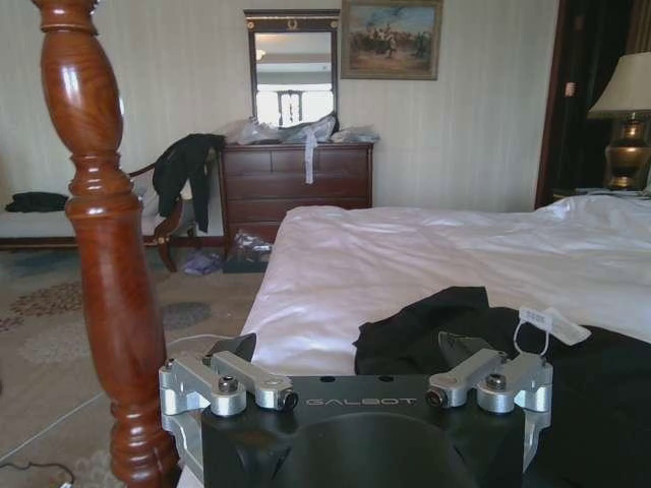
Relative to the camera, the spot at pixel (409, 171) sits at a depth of 355 cm.
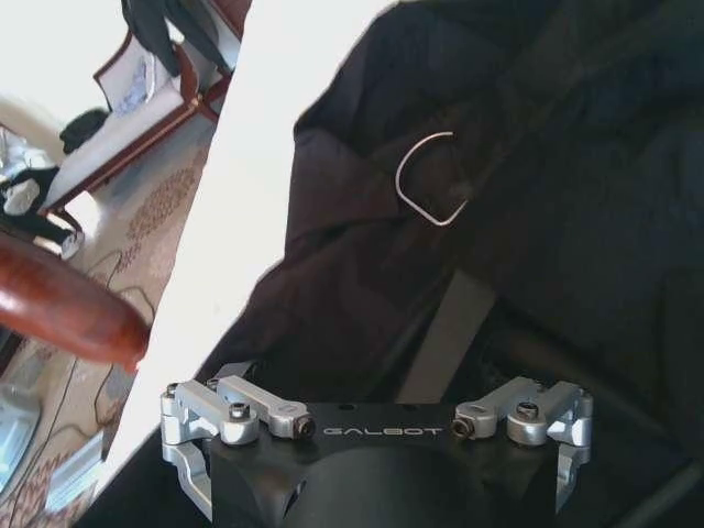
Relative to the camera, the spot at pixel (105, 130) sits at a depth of 303 cm.
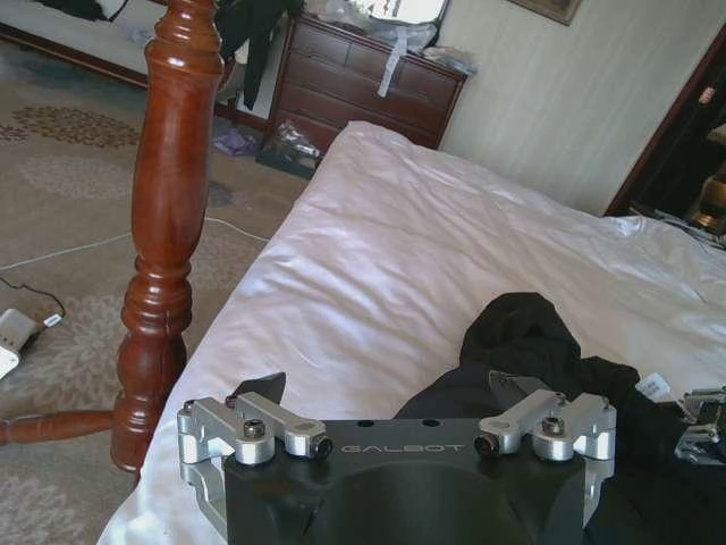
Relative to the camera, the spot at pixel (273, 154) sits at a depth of 283 cm.
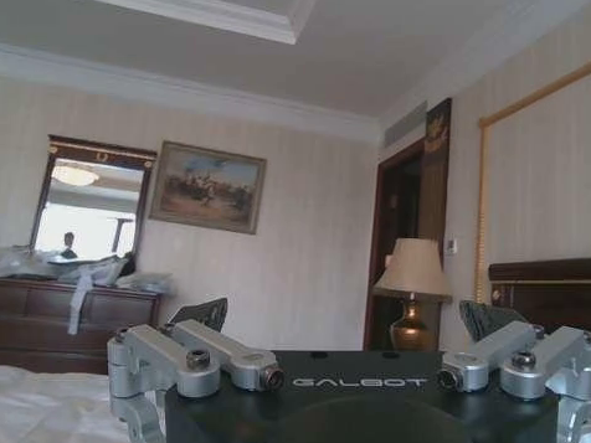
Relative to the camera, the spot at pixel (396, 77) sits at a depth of 335 cm.
